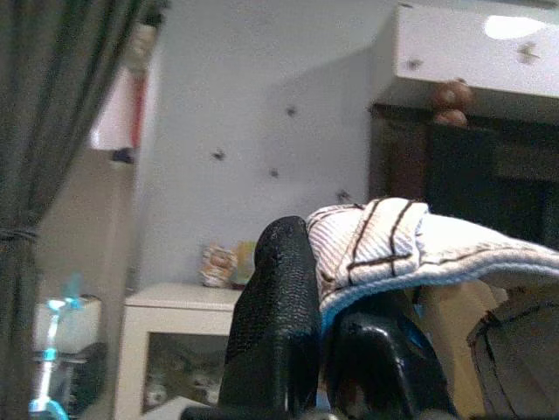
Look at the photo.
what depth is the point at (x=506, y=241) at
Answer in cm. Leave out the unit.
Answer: 6.1
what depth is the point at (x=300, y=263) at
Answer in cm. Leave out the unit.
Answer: 6.7
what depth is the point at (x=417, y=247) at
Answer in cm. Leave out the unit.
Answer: 6.0
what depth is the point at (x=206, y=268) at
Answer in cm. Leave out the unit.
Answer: 118.7
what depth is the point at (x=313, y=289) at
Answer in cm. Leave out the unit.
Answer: 6.3
